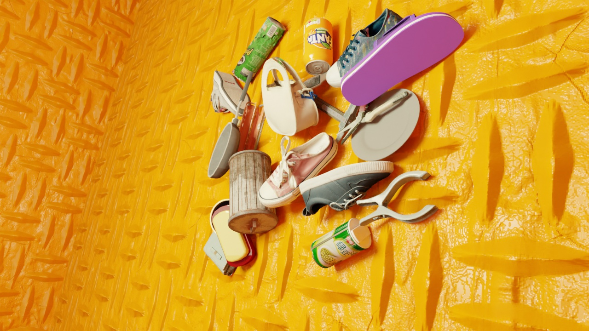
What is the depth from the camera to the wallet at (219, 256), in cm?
124.2
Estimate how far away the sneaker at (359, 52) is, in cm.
99.2
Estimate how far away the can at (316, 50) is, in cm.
113.9
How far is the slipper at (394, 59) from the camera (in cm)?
89.7
